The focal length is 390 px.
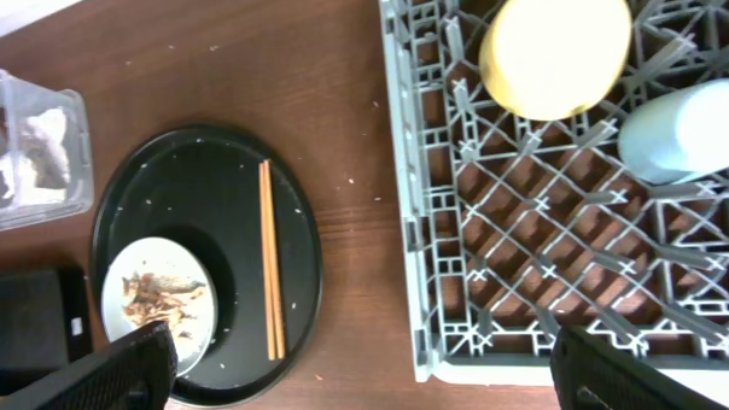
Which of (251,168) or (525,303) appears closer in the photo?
(525,303)

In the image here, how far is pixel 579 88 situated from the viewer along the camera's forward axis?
306 millimetres

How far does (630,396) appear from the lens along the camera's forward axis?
0.223 ft

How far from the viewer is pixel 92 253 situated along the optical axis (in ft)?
1.813

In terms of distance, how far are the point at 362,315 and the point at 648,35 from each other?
15.52 inches

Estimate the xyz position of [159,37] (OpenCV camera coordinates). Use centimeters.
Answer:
(-29.0, -23.7, 54.2)

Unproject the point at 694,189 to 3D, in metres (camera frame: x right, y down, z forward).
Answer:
(0.267, -0.012, 0.318)

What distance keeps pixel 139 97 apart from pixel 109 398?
0.585 m

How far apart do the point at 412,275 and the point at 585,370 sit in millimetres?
251

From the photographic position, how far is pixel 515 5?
0.313 metres

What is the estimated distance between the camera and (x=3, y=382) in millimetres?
622

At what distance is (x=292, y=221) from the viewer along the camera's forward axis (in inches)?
18.61

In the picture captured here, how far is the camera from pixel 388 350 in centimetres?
44.1

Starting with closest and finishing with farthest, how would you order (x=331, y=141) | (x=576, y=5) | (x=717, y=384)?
1. (x=576, y=5)
2. (x=717, y=384)
3. (x=331, y=141)

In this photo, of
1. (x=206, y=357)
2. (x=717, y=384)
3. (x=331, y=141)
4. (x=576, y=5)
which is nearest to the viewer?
(x=576, y=5)

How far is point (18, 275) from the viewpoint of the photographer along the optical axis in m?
0.609

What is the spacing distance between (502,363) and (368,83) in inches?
13.01

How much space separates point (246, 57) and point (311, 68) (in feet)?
0.315

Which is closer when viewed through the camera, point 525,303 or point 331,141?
point 525,303

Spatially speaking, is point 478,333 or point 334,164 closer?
point 478,333

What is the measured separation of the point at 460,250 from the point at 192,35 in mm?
452

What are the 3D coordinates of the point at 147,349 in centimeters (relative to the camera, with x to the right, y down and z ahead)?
(-4.7, 3.1, 8.4)

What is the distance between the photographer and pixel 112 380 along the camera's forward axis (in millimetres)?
73
